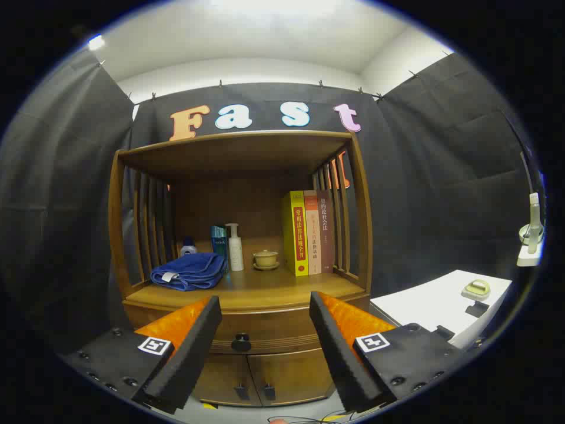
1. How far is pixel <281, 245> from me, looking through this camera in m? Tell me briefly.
The camera is 0.719 m from pixel <281, 245>.
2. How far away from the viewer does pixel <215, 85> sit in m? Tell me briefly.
It's about 1.221 m away.
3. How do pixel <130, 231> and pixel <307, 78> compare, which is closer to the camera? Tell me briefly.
Going with pixel <130, 231>.
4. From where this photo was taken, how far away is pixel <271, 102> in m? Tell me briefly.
1.249 m, roughly.
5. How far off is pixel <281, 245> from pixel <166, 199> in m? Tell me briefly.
About 0.473 m, straight-line.
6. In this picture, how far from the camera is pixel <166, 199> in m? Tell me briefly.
The depth is 0.608 m.
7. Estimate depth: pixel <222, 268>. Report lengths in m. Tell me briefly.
It's 0.534 m away.
